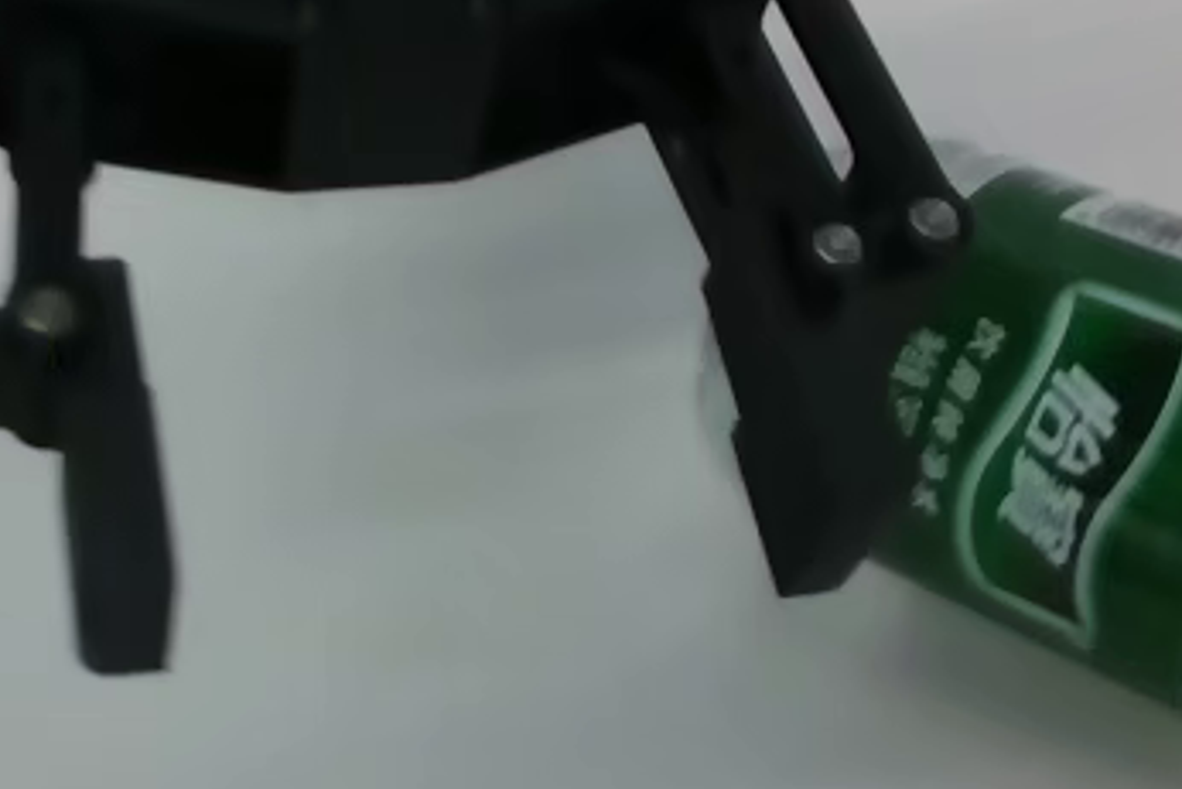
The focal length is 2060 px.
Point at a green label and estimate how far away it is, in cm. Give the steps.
Location: (1101, 397)
Edges: (1022, 629), (1177, 216)
Apparent size = sqrt((1177 - 1022)^2 + (629 - 216)^2) = 441 px
Real size ≈ 5.6 cm
Distance = focal length * real size / apparent size = 2060 * 5.6 / 441 = 26.2 cm
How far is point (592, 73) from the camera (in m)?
0.193
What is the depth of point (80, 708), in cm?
33.9
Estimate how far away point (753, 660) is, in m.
0.311
